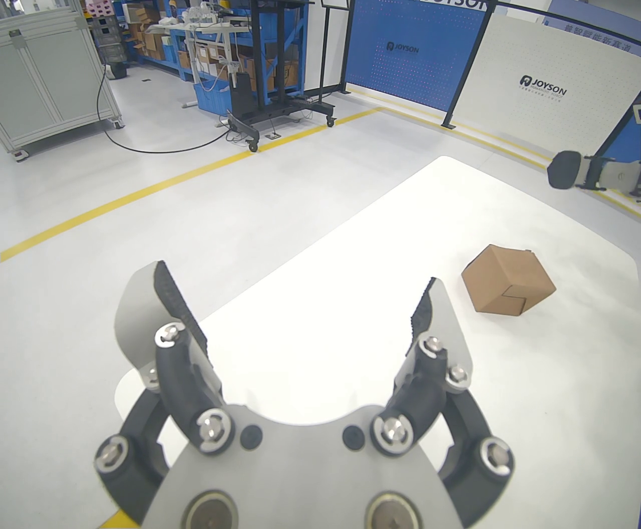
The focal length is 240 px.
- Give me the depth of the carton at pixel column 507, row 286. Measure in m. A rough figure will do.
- Roughly 0.34 meters.
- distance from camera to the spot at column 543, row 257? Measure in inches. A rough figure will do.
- Roughly 19 inches from the viewpoint.
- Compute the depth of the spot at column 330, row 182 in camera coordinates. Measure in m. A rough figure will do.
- Somewhere near 1.73 meters.
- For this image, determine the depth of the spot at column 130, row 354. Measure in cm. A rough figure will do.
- Roughly 9 centimeters.
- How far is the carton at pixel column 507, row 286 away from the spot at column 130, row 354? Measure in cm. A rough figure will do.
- 44 centimeters
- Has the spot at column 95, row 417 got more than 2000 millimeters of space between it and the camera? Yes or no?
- no
